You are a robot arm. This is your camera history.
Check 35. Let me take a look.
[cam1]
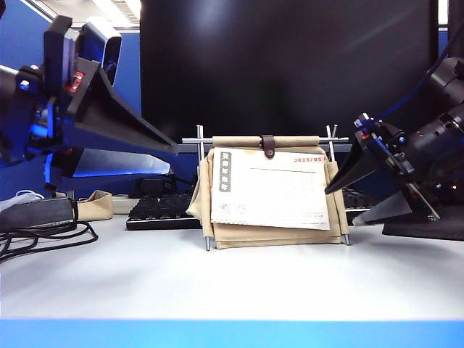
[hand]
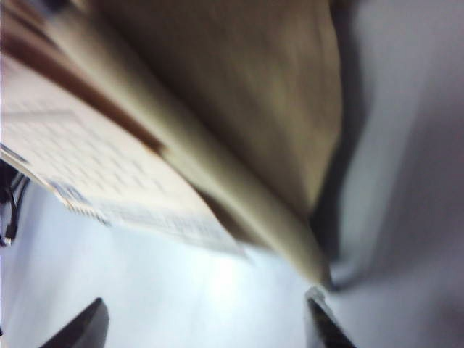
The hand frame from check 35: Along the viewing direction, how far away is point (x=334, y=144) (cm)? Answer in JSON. {"value_cm": 12.9}
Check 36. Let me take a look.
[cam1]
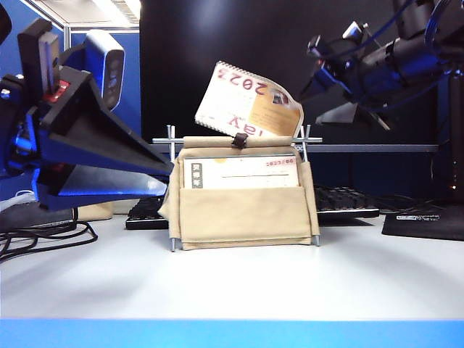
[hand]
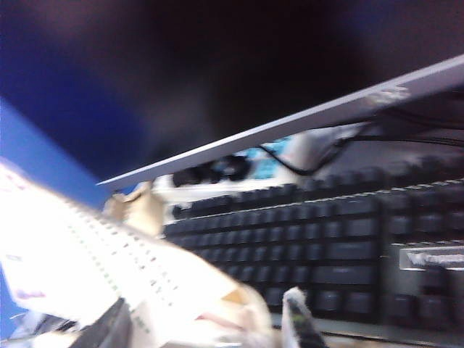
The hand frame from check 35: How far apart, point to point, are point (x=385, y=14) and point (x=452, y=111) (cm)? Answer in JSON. {"value_cm": 5.1}
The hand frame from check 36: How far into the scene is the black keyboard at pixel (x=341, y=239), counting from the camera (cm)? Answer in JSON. {"value_cm": 26.5}
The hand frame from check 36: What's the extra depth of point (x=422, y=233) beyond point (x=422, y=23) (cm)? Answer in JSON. {"value_cm": 6.7}
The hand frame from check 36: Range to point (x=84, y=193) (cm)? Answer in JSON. {"value_cm": 58.3}
